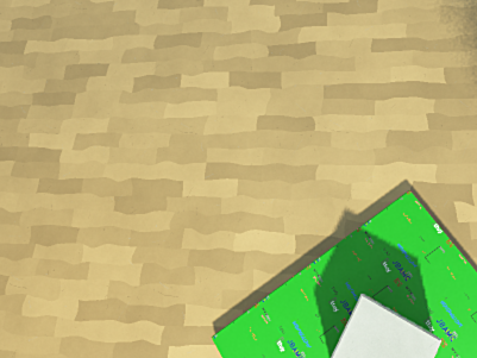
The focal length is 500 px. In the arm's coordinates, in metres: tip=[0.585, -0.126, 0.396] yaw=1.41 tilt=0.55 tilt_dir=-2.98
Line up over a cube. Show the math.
Cube: at (381, 350)
Going straight down, the gripper lands at: (349, 300)
Error right in the image ~ 0.024 m
Error up in the image ~ -0.032 m
Image right, in the arm's axes = (cos(yaw), sin(yaw)) = (cos(1.41), sin(1.41)) = (0.160, 0.987)
Image up, in the arm's axes = (-sin(yaw), cos(yaw)) = (-0.987, 0.160)
Move = error right * image right + error up * image up = 0.024 * (0.160, 0.987) + (-0.032) * (-0.987, 0.160) = (0.035, 0.019) m
Target = tip + move = (0.585, -0.126) + (0.035, 0.019) = (0.620, -0.107) m
Distance to move = sqrt(0.035**2 + 0.019**2) = 0.040 m
Lined up before the move (within 0.02 m)? 0.040 >= 0.02, so no
